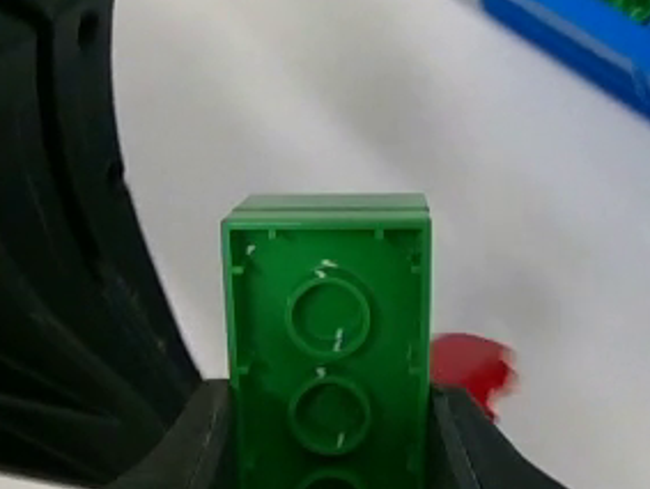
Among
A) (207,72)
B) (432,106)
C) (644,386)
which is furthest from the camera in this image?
(207,72)

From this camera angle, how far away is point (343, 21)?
402mm

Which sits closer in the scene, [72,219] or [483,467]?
[483,467]

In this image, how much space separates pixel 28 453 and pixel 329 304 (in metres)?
0.094

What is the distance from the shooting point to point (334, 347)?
0.455ft

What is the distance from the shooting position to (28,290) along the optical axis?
0.539ft

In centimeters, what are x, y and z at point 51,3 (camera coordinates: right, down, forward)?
(-4.7, -4.1, 15.7)

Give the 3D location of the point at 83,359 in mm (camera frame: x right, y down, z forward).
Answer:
(-47, 22, 176)

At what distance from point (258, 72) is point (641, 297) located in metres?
0.197

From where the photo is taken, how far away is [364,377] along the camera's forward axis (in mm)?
141

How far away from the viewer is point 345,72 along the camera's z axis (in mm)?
397

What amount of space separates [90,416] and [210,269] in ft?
0.732

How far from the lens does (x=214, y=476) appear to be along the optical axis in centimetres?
10.3

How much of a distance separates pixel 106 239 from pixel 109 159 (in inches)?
0.64

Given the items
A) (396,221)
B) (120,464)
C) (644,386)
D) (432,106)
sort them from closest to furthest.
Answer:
(396,221) → (120,464) → (644,386) → (432,106)

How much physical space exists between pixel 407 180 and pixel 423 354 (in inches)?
9.57

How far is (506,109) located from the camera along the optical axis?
0.363 m

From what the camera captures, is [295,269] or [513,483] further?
[295,269]

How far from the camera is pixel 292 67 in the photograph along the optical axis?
40.9cm

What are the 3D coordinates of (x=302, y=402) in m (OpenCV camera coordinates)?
(-0.004, 0.025, 0.142)

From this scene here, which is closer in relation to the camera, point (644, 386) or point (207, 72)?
point (644, 386)

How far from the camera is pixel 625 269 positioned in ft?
1.089
